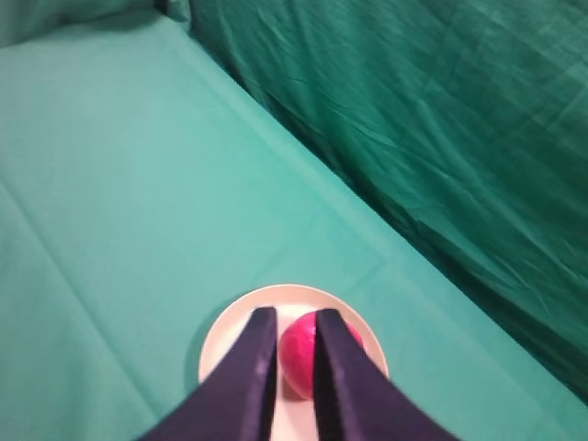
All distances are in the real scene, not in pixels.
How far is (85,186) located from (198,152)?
0.11 m

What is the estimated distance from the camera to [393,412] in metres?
0.07

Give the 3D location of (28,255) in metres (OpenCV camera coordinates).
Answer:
(-0.214, 0.031, 0.369)

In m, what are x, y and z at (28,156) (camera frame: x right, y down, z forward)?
(-0.250, -0.057, 0.431)

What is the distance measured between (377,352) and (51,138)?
14.47 inches

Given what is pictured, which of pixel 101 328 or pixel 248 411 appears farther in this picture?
pixel 101 328

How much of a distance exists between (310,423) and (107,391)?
0.14 metres

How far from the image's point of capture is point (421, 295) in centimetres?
40.0

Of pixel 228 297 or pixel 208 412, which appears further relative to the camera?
pixel 228 297

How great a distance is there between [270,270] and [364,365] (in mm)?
310

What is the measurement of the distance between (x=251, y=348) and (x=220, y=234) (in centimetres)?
32.2

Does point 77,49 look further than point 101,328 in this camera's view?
Yes

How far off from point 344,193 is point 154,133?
0.21m

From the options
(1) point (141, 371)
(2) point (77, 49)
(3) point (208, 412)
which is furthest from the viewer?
(2) point (77, 49)

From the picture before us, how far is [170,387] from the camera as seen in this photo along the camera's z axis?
1.066ft

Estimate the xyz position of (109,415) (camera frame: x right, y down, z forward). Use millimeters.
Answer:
(-123, 134, 308)

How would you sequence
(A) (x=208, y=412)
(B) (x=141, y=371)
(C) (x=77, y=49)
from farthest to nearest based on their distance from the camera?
(C) (x=77, y=49)
(B) (x=141, y=371)
(A) (x=208, y=412)

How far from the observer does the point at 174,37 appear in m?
0.59

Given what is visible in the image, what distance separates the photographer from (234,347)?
95 millimetres

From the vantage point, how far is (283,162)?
1.557 ft

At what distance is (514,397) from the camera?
358mm

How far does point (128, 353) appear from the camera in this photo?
1.098 feet

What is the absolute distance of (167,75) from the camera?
53.7 centimetres
